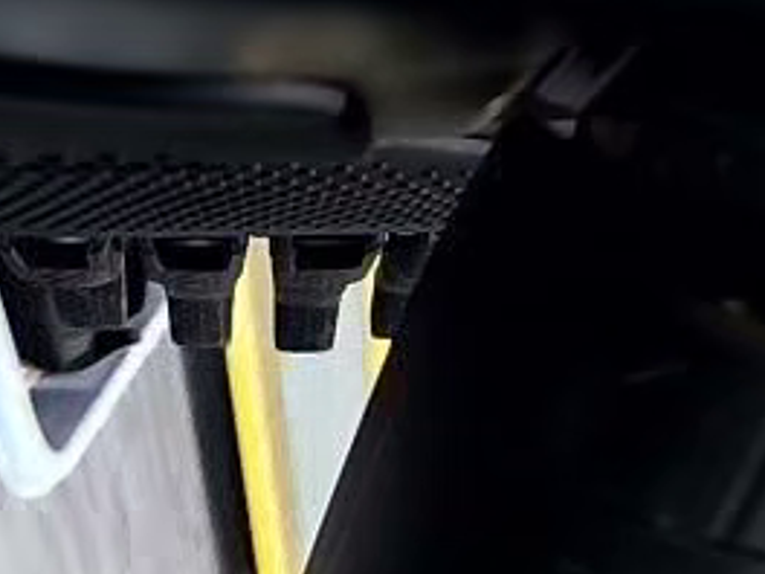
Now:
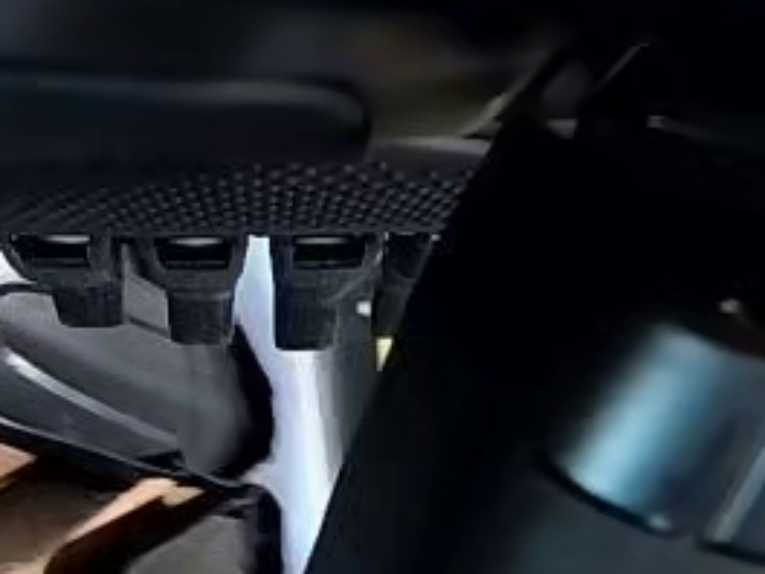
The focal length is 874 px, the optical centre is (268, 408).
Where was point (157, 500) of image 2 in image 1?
hidden
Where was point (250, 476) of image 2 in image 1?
hidden
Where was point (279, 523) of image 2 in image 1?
hidden
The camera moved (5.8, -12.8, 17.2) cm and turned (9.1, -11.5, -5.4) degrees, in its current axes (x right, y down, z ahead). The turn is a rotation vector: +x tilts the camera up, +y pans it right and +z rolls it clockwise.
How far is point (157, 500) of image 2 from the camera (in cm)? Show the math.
Match in image 1: hidden, so can't triangulate
Estimated depth ≈ 50.0 cm
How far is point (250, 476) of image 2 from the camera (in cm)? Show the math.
Match in image 1: hidden, so can't triangulate
Estimated depth ≈ 61.2 cm
